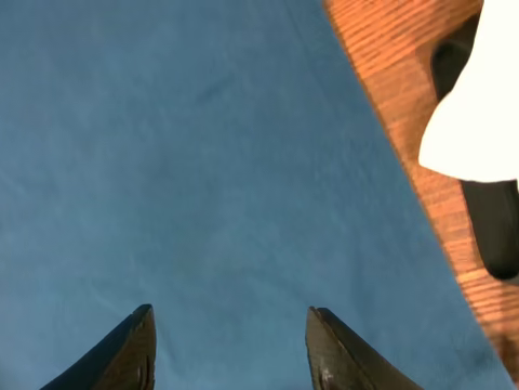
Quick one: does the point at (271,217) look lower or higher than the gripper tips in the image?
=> higher
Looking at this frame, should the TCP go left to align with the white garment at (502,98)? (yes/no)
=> no
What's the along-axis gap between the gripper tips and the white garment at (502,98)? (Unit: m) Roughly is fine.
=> ~0.09 meters
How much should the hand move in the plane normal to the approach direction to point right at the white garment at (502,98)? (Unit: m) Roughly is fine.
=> right 0.12 meters, up 0.05 meters
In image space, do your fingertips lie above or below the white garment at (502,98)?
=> below
